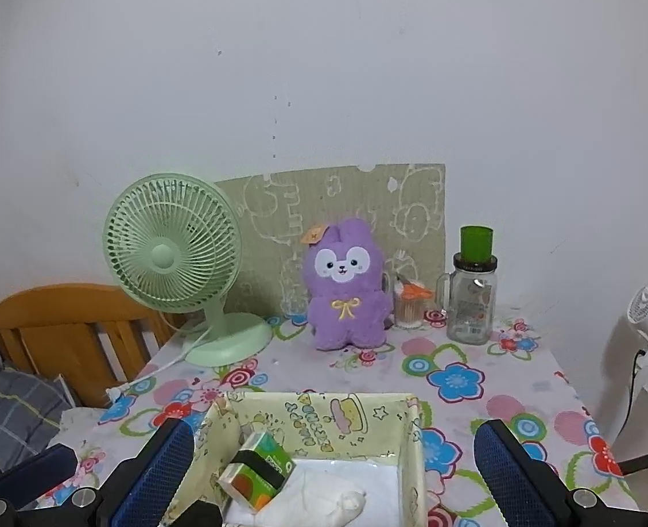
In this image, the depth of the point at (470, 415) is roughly 378 mm.
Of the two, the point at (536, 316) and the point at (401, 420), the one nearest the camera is the point at (401, 420).
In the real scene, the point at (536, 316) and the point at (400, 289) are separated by 320 mm, point to point.
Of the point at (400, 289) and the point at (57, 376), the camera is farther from the point at (57, 376).
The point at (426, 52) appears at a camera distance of 526 mm.
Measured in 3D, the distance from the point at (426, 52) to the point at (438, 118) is 127 mm.
